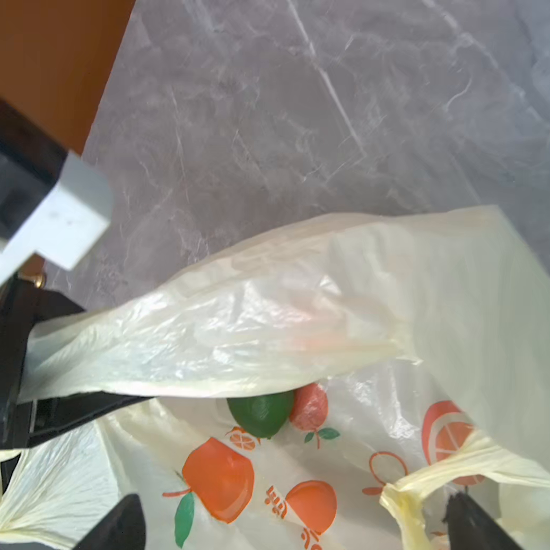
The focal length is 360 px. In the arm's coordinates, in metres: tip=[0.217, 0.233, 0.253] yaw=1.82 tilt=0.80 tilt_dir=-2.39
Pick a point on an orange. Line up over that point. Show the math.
Orange: at (316, 494)
Spot straight below the gripper: (414, 432)
Offset right in the image: about -0.062 m
Offset up in the image: about -0.038 m
Image right, in the arm's axes = (cos(yaw), sin(yaw)) = (cos(1.82), sin(1.82)) = (-0.247, 0.969)
Image up, in the arm's axes = (-sin(yaw), cos(yaw)) = (-0.969, -0.247)
Move = offset right * image right + offset up * image up = -0.062 * (-0.247, 0.969) + (-0.038) * (-0.969, -0.247) = (0.052, -0.051) m
Goal = tip + move = (0.217, 0.233) + (0.052, -0.051) = (0.269, 0.182) m
Distance to move = sqrt(0.052^2 + (-0.051)^2) = 0.073 m
Lined up before moving (within 0.02 m)? 0.073 >= 0.02, so no
